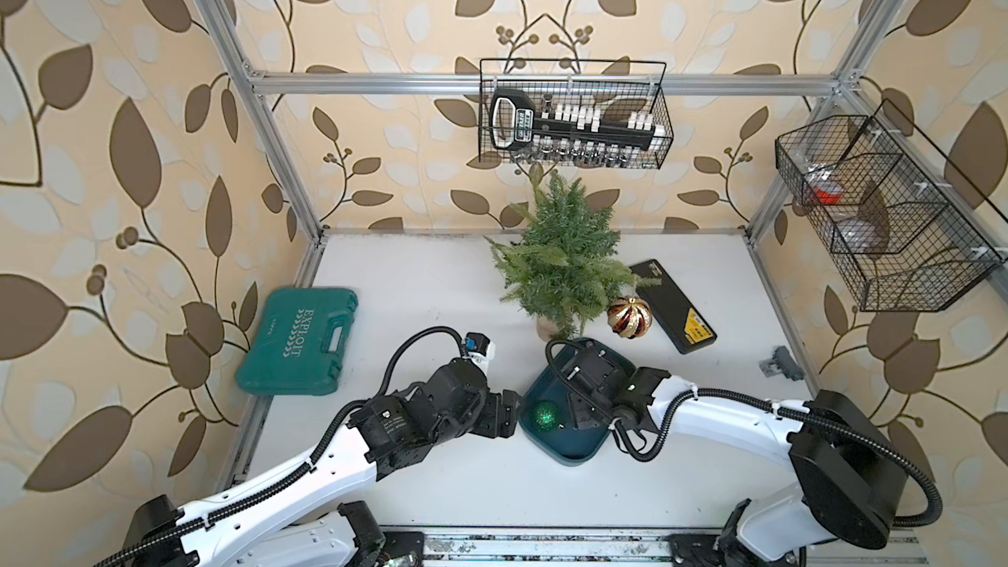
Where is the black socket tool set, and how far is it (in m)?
(519, 121), 0.860 m
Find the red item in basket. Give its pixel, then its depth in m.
(822, 197), 0.832 m
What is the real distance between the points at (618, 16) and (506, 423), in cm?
74.7
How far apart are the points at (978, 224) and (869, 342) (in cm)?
30.6
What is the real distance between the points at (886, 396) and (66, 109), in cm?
135.0
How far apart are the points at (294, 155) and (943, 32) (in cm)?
125.6
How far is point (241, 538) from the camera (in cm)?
42.9
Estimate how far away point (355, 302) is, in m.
1.057
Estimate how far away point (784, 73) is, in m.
0.934
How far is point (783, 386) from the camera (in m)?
0.956
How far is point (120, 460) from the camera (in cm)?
65.0
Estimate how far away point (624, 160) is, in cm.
90.0
